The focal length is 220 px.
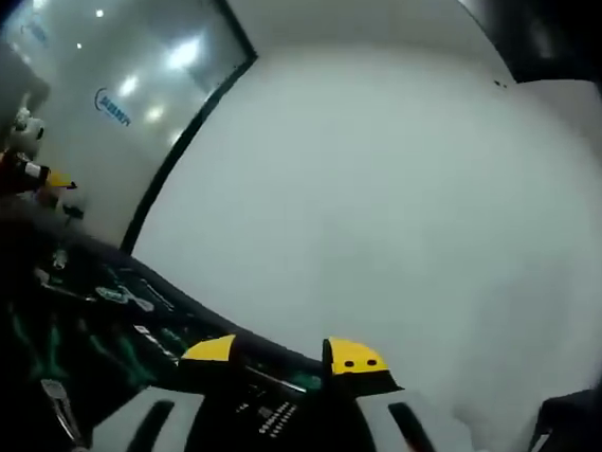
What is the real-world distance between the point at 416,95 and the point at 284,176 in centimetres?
72.1

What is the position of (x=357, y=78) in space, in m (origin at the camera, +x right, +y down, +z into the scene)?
(0.294, -0.739, 0.924)

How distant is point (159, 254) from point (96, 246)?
0.31m

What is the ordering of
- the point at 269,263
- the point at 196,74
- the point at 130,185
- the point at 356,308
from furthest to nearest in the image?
the point at 196,74 > the point at 130,185 > the point at 269,263 > the point at 356,308

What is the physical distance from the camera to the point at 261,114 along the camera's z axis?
3.202 ft

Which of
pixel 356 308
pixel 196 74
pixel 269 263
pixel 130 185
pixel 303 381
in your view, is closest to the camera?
pixel 303 381

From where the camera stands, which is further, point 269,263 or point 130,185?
point 130,185

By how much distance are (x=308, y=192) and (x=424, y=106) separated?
65.7 cm

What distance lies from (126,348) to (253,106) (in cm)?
116.0

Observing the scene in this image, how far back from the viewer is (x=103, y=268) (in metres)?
0.31

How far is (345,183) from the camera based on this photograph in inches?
28.18

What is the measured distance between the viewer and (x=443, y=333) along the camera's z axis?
1.531 ft

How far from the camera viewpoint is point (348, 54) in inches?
41.18

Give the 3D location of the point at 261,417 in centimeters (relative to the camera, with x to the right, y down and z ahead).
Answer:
(-3.1, 17.0, 14.2)

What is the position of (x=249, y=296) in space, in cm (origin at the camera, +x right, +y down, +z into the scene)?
(-15.8, 21.8, 65.0)

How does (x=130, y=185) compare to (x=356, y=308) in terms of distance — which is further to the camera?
(x=130, y=185)

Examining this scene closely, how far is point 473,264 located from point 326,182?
54.2 centimetres

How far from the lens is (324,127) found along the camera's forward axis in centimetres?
83.7

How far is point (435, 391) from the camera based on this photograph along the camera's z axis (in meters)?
0.40

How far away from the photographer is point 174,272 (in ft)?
2.48

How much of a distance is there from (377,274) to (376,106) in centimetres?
69.2

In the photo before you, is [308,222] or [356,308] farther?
[308,222]

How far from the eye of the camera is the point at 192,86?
38.76 inches
